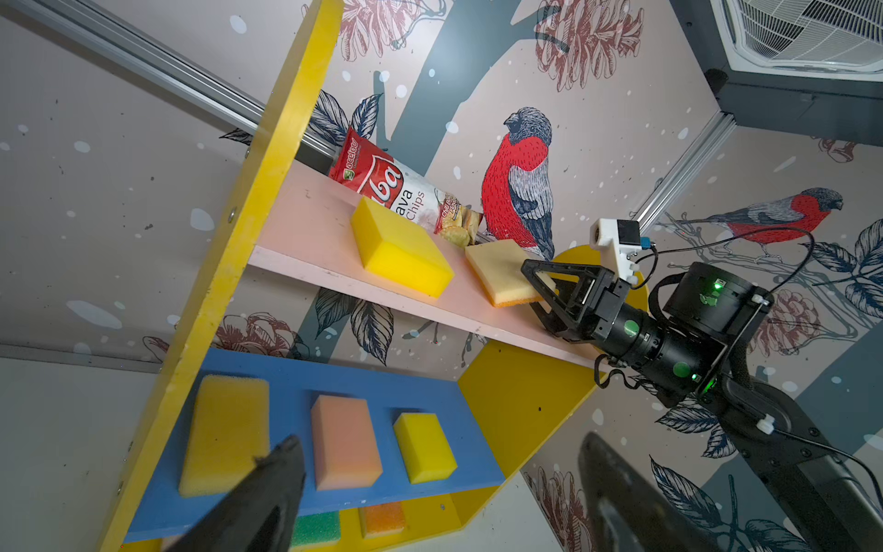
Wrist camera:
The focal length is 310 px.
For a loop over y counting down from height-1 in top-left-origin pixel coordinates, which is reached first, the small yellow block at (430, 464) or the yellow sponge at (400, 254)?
the small yellow block
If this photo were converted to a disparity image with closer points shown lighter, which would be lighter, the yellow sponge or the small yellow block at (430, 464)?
the yellow sponge
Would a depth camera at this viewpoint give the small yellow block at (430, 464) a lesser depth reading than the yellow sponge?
no
